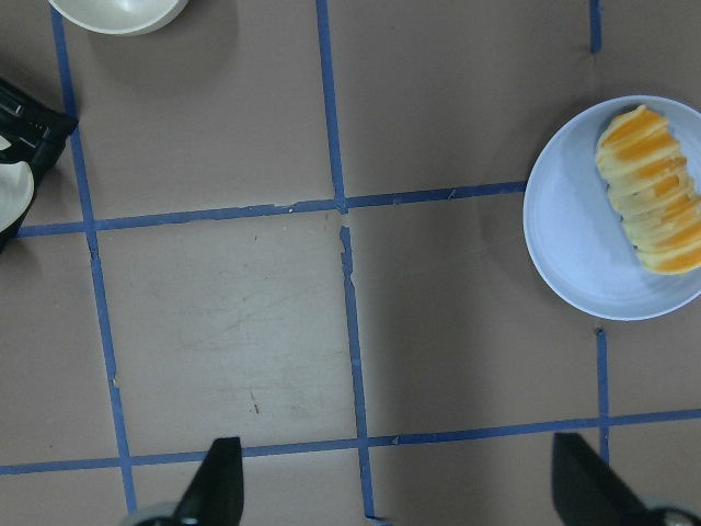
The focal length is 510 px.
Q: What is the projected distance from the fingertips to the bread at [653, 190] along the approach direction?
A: 282 millimetres
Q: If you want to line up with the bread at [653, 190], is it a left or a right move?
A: right
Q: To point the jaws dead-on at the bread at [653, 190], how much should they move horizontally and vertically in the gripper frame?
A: 239 millimetres right, 90 millimetres up
